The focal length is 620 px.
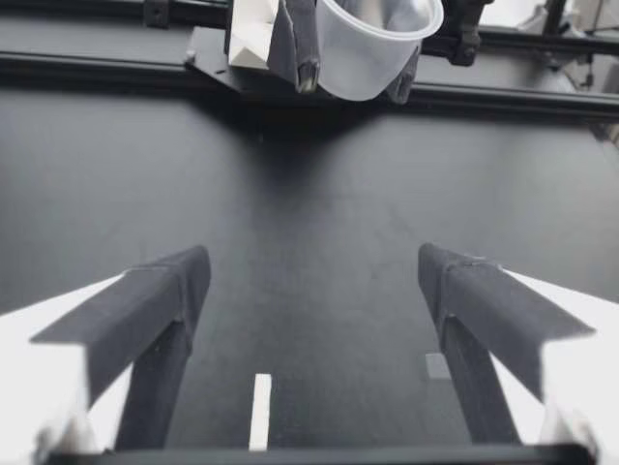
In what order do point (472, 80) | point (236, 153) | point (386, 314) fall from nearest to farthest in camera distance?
point (386, 314) < point (236, 153) < point (472, 80)

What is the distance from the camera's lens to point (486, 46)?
2.351ft

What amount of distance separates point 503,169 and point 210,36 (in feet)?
1.035

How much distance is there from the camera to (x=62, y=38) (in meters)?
0.644

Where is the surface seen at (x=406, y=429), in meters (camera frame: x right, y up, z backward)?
(0.041, -0.107, -0.328)

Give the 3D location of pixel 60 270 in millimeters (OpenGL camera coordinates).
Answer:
(-171, -27, -394)

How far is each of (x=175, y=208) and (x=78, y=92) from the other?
19.8cm

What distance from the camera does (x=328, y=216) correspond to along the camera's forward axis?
18.01 inches

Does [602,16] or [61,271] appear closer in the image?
[61,271]

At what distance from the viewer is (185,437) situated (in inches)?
12.35

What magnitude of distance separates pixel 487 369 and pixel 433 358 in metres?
0.271

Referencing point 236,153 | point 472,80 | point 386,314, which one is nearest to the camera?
point 386,314

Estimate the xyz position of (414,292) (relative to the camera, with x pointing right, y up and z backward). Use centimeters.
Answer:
(5.6, -4.1, -40.5)

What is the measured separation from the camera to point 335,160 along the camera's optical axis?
515mm

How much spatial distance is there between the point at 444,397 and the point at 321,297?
0.325 feet

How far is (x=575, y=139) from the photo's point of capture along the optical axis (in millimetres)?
573

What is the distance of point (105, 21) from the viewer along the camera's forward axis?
2.247 feet

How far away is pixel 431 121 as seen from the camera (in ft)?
1.892

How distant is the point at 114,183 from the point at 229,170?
0.088 m

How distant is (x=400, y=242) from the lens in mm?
442

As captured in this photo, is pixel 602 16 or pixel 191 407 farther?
pixel 602 16

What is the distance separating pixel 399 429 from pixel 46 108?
1.354 feet

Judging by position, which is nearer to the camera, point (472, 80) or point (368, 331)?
point (368, 331)
